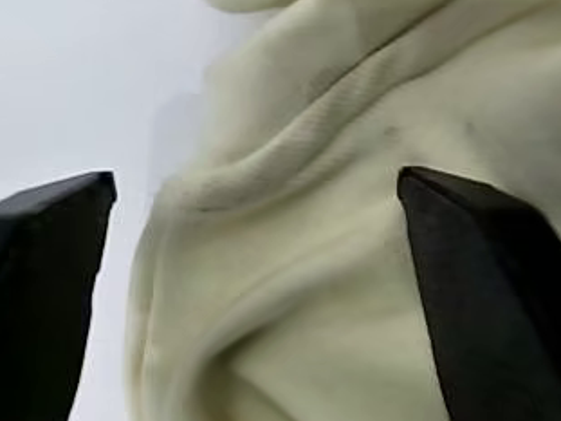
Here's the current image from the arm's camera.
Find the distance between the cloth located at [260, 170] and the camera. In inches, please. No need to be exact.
4 inches.
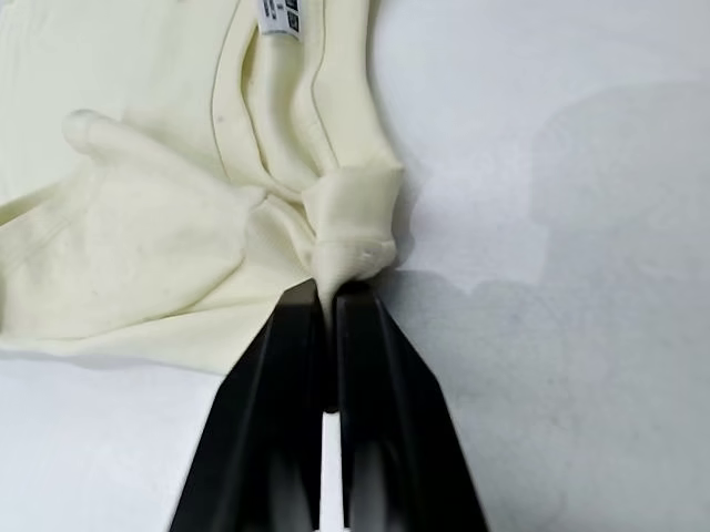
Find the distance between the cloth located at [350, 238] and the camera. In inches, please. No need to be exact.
3 inches.
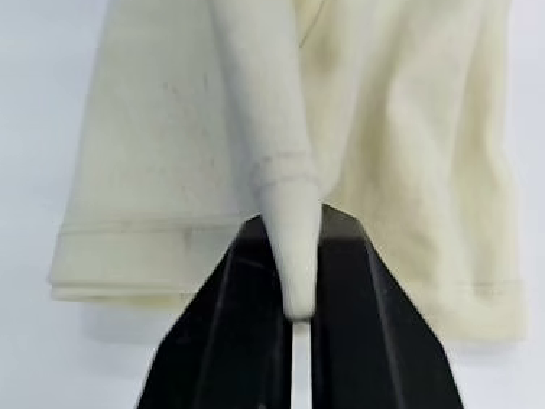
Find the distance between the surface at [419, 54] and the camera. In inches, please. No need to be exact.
6 inches.
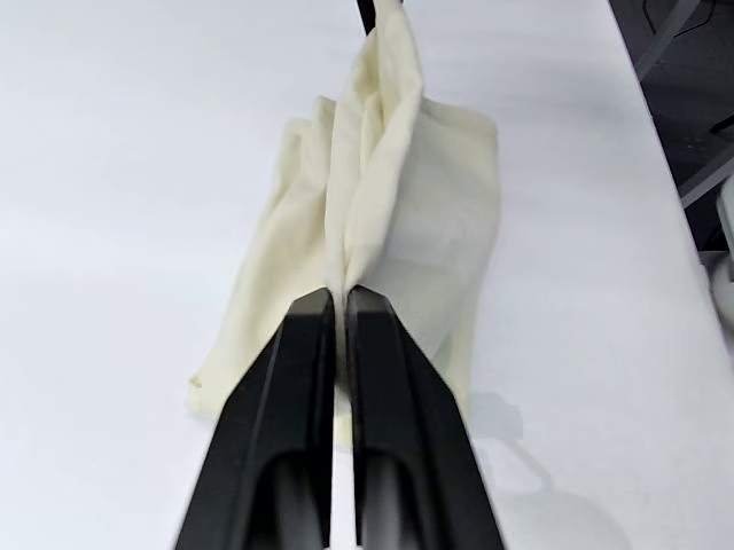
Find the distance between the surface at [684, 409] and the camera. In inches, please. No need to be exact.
8 inches.
